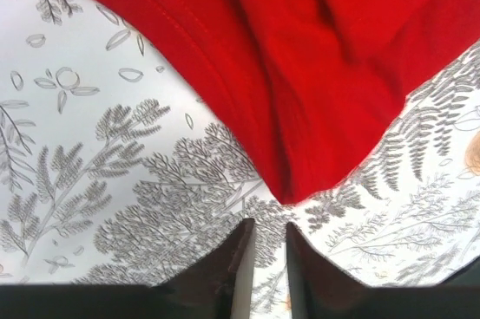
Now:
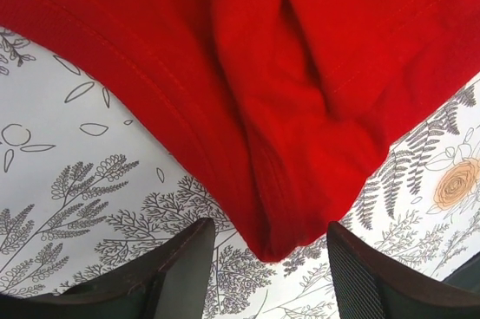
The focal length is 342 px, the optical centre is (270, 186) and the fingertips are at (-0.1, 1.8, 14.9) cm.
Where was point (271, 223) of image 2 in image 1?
[292, 169]
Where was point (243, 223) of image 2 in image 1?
[264, 167]
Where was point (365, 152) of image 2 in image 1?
[382, 99]
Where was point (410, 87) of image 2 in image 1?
[429, 34]
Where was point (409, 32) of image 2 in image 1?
out of view
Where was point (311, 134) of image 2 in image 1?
[327, 79]
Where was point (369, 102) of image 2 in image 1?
[382, 42]
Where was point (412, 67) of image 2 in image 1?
[430, 12]
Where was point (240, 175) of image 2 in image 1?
[260, 119]
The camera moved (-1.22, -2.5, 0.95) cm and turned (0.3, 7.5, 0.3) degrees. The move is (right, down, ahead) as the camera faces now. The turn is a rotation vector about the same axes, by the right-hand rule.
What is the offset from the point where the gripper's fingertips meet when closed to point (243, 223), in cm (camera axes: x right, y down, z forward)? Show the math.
Same point in image 1: (264, 167)
Lens distortion: small
Without the rotation = (264, 167) rotated by (-0.3, -7.5, -0.3) degrees = (219, 169)
Shift in y = 169 - 223 = -54 px
Pixels from centre = 169 - 186 = -17 px
Depth = (focal length * move down - pixels from centre * move ahead) / shift = (342 * (-2.5) - (-17) * 0.95) / (-54) = (-855 - (-16.15)) / (-54) = -838.85 / (-54) = 15.5 cm
Right of the camera = (x - centre x) * depth / focal length = (243 - 270) * 15.5 / 342 = -1.2 cm
Down from the camera = (y - centre y) * depth / focal length = (223 - 186) * 15.5 / 342 = 1.7 cm
Offset = (right, down, depth) - fingertips = (-1.2, 1.7, 15.5) - (-0.1, 1.8, 14.9) = (-1.1, -0.1, 0.6) cm
Between the fingers? yes
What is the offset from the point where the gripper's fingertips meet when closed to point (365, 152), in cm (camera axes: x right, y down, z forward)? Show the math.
Same point in image 1: (382, 99)
Lens distortion: small
Without the rotation = (382, 99) rotated by (-0.3, -7.5, -0.3) degrees = (334, 103)
Shift in y = 103 - 152 = -49 px
Pixels from centre = 103 - 186 = -83 px
Depth = (focal length * move down - pixels from centre * move ahead) / shift = (342 * (-2.5) - (-83) * 0.95) / (-49) = (-855 - (-78.85)) / (-49) = -776.15 / (-49) = 15.8 cm
Right of the camera = (x - centre x) * depth / focal length = (365 - 270) * 15.8 / 342 = 4.4 cm
Down from the camera = (y - centre y) * depth / focal length = (152 - 186) * 15.8 / 342 = -1.6 cm
Offset = (right, down, depth) - fingertips = (4.4, -1.6, 15.8) - (-0.1, 1.8, 14.9) = (4.5, -3.4, 0.9) cm
Between the fingers? no
